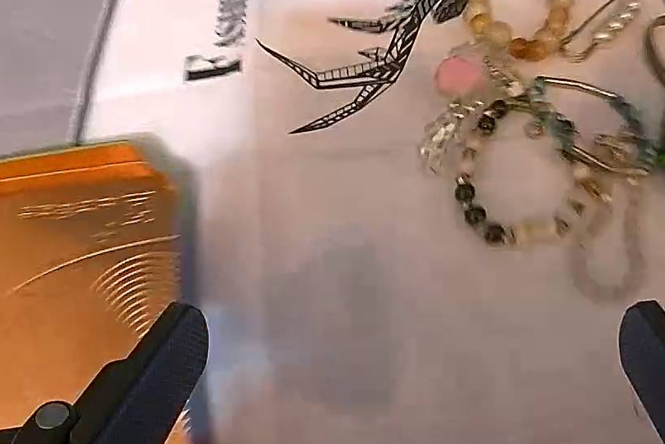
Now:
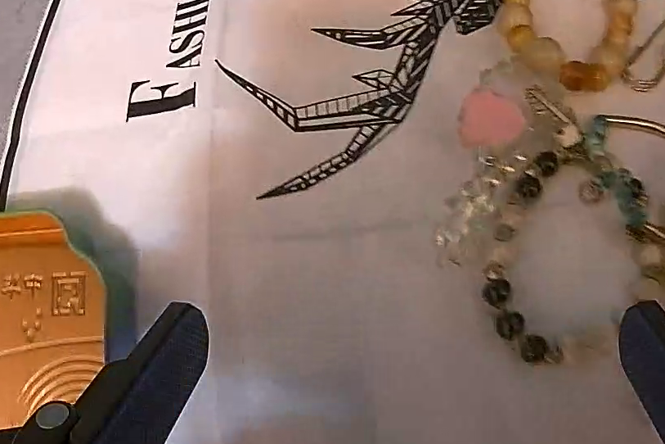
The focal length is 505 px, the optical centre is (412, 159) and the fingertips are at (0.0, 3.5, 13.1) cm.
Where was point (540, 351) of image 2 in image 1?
[498, 234]
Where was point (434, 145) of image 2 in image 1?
[418, 95]
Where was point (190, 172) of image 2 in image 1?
[239, 118]
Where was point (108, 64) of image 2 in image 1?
[163, 45]
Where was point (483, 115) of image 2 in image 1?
[453, 74]
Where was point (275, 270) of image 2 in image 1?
[304, 181]
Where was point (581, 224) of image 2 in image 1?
[527, 149]
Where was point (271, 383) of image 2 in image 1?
[302, 261]
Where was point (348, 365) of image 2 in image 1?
[358, 245]
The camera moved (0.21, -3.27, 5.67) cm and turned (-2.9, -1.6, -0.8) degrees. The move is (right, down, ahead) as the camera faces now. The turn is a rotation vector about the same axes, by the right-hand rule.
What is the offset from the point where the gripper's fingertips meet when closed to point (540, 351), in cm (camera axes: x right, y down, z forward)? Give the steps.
In image 1: (498, 234)
Lens distortion: too large to triangulate
Estimated depth ≈ 12.7 cm
Right of the camera ≈ 3.5 cm
Down from the camera ≈ 5.2 cm
From the fingertips = (right, down, depth) − fingertips = (3.5, 5.2, 12.7) − (0.0, 3.5, 13.1) = (3.5, 1.7, -0.4) cm
Would closing now pinch that exact spot? maybe
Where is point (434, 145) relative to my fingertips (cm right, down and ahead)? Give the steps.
In image 1: (418, 95)
Lens distortion: small
Without the rotation = (418, 95) rotated by (2.9, 1.6, 0.8) degrees = (433, 69)
Parallax in y = 69 − 145 = -76 px
Pixels from centre = 69 − 159 = -90 px
Depth = (focal length × move down − pixels from centre × move ahead) / parallax = (505 × (-3.27) − (-90) × 5.67) / (-76) = (-1651.35 − (-510.3)) / (-76) = -1141.05 / (-76) = 15.0 cm
Right of the camera = (x − centre x) × depth / focal length = (434 − 412) × 15.0 / 505 = 0.7 cm
Down from the camera = (y − centre y) × depth / focal length = (145 − 159) × 15.0 / 505 = -0.4 cm
From the fingertips = (right, down, depth) − fingertips = (0.7, -0.4, 15.0) − (0.0, 3.5, 13.1) = (0.7, -3.9, 1.9) cm
Would closing now pinch that exact spot? no
